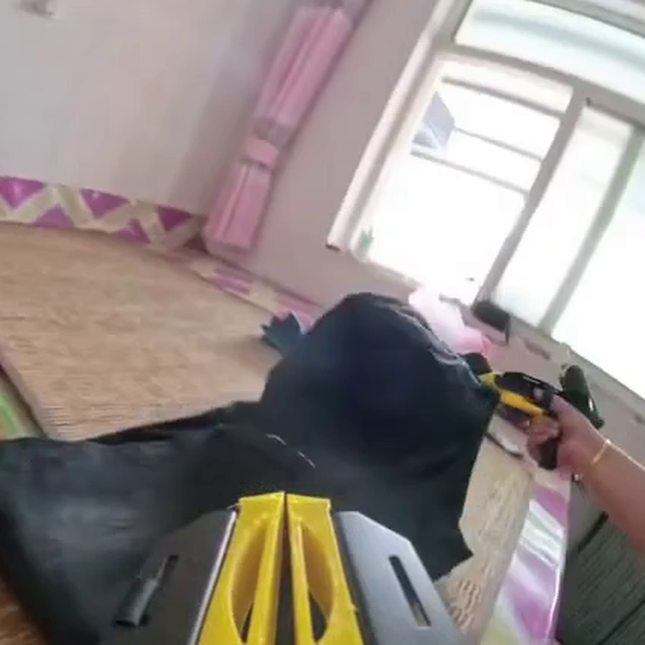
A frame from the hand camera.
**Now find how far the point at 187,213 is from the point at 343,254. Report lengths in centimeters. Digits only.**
87.8

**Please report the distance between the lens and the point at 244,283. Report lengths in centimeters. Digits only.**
181.3

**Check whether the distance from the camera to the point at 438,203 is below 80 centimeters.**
no

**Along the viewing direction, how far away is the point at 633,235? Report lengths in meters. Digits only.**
1.603

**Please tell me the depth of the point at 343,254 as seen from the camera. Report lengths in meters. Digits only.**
2.085

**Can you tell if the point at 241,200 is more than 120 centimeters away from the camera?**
yes

